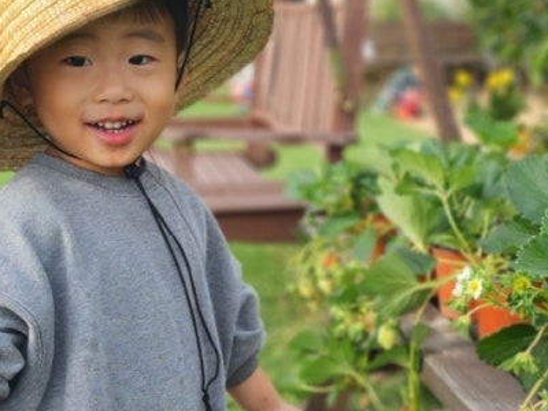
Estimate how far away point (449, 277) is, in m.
1.737
